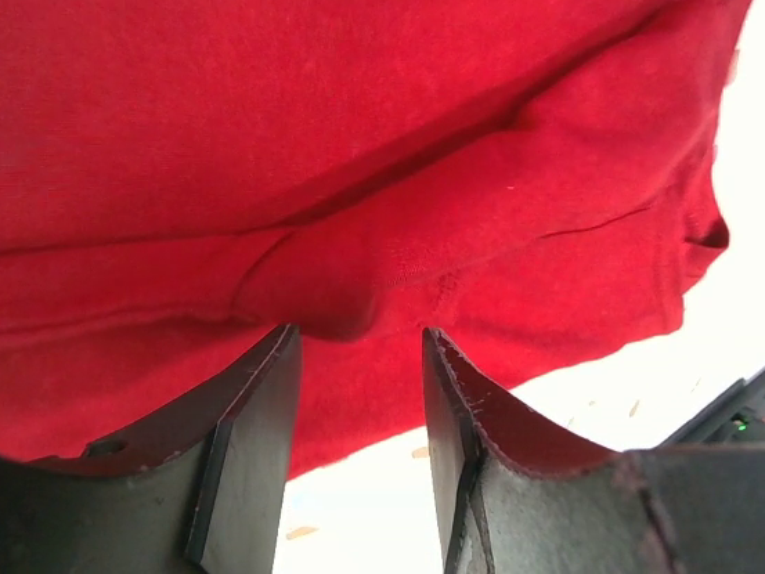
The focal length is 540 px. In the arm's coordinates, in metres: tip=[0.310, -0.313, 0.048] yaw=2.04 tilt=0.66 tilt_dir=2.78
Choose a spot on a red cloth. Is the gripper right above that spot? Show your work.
Red cloth: at (367, 127)
Where the gripper would land: (352, 327)
Offset right in the picture ≈ 0.022 m
Offset up in the picture ≈ 0.048 m
Picture right, in the arm's axes = (cos(yaw), sin(yaw)) = (cos(2.04), sin(2.04)) = (-0.452, 0.892)
Picture up, in the arm's axes = (-sin(yaw), cos(yaw)) = (-0.892, -0.452)
Move = offset right × picture right + offset up × picture up = 0.022 × (-0.452, 0.892) + 0.048 × (-0.892, -0.452) = (-0.053, -0.002) m
Goal = tip + move = (0.310, -0.313) + (-0.053, -0.002) = (0.257, -0.315) m
Distance to move = √((-0.053)² + (-0.002)²) = 0.053 m
Lined up (within 0.02 m)? 0.053 ≥ 0.02, so no
